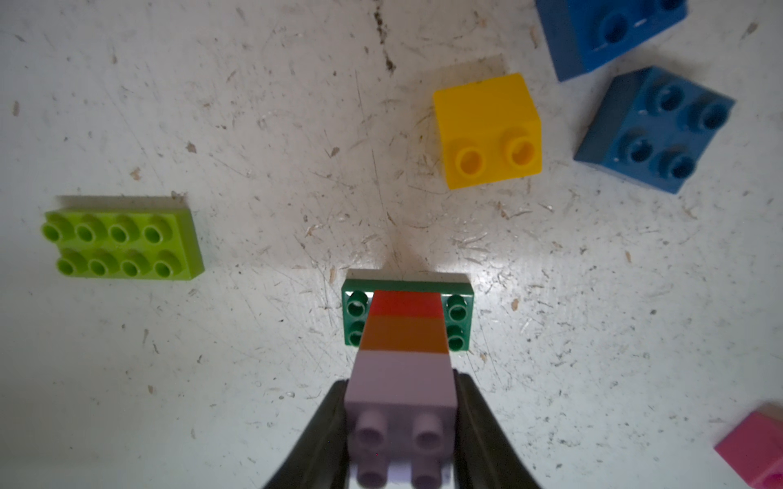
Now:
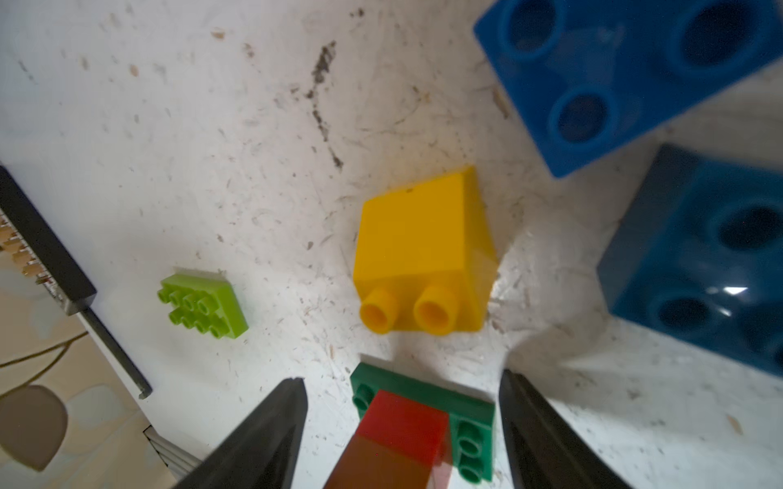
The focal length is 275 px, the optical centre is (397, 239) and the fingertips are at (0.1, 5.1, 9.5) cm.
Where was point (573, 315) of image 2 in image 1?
[555, 196]
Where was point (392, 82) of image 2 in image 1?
[458, 4]
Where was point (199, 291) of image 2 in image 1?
[143, 216]
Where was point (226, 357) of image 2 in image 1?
[142, 326]
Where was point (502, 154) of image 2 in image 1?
[529, 74]
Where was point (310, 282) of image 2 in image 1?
[323, 195]
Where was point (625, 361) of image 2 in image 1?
[580, 226]
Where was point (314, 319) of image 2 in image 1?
[317, 239]
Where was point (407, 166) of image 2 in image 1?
[457, 76]
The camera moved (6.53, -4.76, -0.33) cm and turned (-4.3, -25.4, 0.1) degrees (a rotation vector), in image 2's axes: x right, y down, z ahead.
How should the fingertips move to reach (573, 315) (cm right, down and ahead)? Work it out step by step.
In image 1: (555, 196)
Lens distortion: small
Without the rotation = (555, 196) rotated by (4.3, 25.4, -0.1) degrees = (801, 145)
Parallax in x = 801 − 573 = 228 px
Pixels from centre = 801 − 397 = 404 px
Depth = (focal length × move right − pixels from centre × move ahead) ÷ parallax = (275 × 6.53 − 404 × (-0.33)) ÷ 228 = (1795.75 − (-133.32)) ÷ 228 = 1929.07 ÷ 228 = 8.5 cm
Right of the camera = (x − centre x) × depth ÷ focal length = (573 − 397) × 8.5 ÷ 275 = 5.4 cm
Down from the camera = (y − centre y) × depth ÷ focal length = (315 − 239) × 8.5 ÷ 275 = 2.3 cm
Offset = (right, down, depth) − fingertips = (5.4, 2.3, 8.5) − (0.1, 5.1, 9.5) = (5.3, -2.8, -1.0) cm
Between the fingers? no
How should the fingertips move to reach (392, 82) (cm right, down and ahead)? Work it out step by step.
In image 1: (458, 4)
Lens distortion: small
Without the rotation = (458, 4) rotated by (4.3, 25.4, -0.1) degrees = (624, -102)
Parallax in x = 624 − 392 = 232 px
Pixels from centre = 624 − 397 = 227 px
Depth = (focal length × move right − pixels from centre × move ahead) ÷ parallax = (275 × 6.53 − 227 × (-0.33)) ÷ 232 = (1795.75 − (-74.91)) ÷ 232 = 1870.66 ÷ 232 = 8.1 cm
Right of the camera ≈ -0.2 cm
Down from the camera ≈ -4.3 cm
Offset = (right, down, depth) − fingertips = (-0.2, -4.3, 8.1) − (0.1, 5.1, 9.5) = (-0.3, -9.4, -1.4) cm
Between the fingers? no
